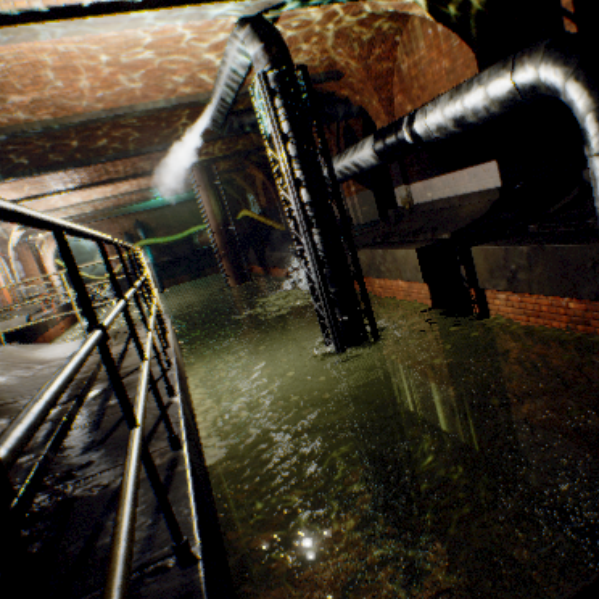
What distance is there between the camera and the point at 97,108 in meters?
12.0

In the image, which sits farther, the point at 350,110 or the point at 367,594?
the point at 350,110

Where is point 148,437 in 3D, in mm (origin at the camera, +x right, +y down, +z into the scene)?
(-969, 925, 3593)

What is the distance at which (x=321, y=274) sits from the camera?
841 centimetres

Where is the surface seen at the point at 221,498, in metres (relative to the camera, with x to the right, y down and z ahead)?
(-0.94, 2.53, 6.67)

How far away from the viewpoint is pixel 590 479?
22.3 feet

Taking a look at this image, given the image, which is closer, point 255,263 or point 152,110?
point 152,110

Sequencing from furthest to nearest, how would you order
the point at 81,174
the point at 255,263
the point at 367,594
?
the point at 255,263, the point at 81,174, the point at 367,594

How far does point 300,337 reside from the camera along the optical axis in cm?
2367

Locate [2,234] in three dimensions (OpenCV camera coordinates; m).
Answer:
(-15.14, -3.31, 29.66)

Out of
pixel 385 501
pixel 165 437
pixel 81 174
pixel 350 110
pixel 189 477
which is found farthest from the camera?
pixel 81 174

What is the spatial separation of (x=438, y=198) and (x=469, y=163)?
177cm

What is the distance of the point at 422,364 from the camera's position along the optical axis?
37.1ft

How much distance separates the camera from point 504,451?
8.91 meters

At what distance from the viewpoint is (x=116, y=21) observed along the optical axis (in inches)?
299

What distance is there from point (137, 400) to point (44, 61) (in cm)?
941

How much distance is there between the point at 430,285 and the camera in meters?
9.76

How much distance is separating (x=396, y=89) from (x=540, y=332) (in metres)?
8.77

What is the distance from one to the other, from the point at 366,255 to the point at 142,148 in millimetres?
8715

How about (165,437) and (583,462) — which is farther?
(583,462)

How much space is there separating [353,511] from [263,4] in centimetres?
954

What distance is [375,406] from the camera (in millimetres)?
8918

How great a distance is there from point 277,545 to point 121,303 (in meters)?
8.39
